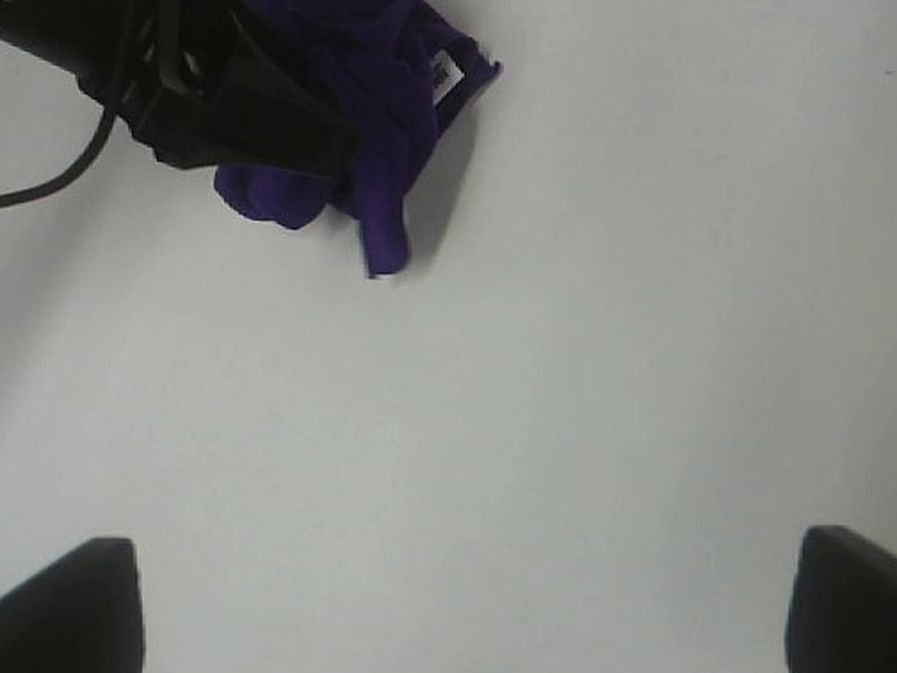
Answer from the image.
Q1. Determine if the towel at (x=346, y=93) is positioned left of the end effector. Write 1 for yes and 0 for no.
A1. 1

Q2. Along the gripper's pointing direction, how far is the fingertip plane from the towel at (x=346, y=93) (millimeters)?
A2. 340 mm from the fingertips.

